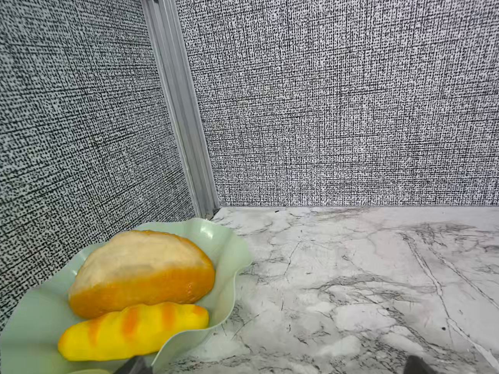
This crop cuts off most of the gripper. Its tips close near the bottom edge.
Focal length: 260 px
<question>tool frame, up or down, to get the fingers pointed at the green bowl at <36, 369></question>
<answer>down</answer>
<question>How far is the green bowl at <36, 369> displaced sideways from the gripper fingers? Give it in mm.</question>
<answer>left 177 millimeters</answer>
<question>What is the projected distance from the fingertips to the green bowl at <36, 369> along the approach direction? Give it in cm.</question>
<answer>about 6.4 centimeters</answer>
